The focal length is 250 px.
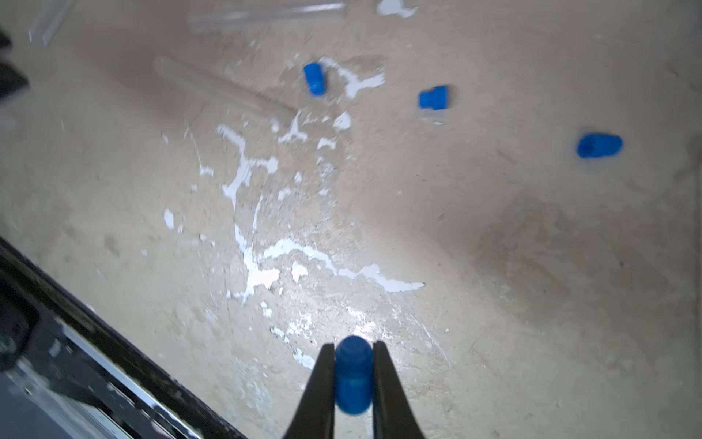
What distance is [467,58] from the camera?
194mm

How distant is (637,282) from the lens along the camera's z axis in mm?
174

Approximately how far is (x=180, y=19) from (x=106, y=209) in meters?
0.19

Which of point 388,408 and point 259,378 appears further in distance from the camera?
point 259,378

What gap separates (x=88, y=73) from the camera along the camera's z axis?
259 millimetres

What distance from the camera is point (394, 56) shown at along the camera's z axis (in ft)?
0.67

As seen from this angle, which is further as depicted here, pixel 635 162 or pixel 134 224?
pixel 134 224

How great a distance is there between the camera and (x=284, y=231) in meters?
0.22

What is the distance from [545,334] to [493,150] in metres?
0.14

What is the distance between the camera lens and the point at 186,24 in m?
0.24

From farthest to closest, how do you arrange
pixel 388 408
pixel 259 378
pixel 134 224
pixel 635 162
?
pixel 134 224 → pixel 259 378 → pixel 635 162 → pixel 388 408

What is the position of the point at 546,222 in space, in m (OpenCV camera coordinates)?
(0.147, 0.003, 0.184)

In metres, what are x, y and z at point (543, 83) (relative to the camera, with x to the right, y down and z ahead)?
(0.146, -0.094, 0.184)

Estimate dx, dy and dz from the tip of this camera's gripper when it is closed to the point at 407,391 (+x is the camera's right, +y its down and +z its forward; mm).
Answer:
(47, 82, 107)

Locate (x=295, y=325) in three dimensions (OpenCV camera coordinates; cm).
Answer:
(-4.8, 8.8, 21.9)

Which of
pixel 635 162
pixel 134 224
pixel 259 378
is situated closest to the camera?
pixel 635 162

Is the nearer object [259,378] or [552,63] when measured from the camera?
[552,63]

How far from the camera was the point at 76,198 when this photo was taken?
10.34 inches

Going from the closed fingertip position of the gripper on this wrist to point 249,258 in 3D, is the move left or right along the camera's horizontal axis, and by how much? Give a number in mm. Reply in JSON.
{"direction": "left", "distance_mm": 93}

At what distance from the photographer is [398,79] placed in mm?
203

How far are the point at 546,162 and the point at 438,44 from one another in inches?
4.72

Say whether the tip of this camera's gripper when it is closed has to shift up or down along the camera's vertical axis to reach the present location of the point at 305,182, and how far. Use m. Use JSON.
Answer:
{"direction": "up", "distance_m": 0.081}

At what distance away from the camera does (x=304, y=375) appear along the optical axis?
218mm

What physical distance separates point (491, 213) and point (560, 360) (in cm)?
11.2

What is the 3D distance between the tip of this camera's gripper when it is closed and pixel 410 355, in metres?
0.13

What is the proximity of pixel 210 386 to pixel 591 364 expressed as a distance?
12.55 inches

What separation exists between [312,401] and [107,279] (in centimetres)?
30.8
